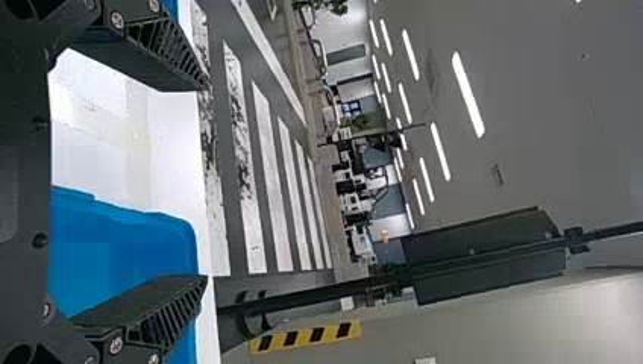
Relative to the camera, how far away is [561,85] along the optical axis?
268.9 centimetres

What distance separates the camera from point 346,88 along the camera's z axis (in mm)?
8941

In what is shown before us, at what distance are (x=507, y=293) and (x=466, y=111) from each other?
11.163 ft

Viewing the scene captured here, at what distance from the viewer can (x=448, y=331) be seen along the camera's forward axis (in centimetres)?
212.2

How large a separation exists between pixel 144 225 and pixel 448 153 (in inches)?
257.13

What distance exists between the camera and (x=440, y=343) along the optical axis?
2.11 meters

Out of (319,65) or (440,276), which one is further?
(319,65)

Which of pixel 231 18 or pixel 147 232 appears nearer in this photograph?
pixel 147 232

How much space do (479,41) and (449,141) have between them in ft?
7.58

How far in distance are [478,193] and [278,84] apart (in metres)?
3.65

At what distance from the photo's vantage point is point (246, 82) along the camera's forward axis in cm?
371.1

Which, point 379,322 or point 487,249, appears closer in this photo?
point 487,249

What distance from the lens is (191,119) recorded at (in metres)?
0.68

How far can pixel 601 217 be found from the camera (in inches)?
100.39

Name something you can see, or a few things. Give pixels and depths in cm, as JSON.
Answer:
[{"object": "ceiling", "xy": [531, 99], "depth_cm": 315.6}]

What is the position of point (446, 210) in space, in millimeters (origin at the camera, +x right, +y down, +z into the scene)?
(2678, 662, 7349)

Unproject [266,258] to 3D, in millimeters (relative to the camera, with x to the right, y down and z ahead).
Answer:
(-565, 729, 3070)

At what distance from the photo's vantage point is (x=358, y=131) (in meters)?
8.92
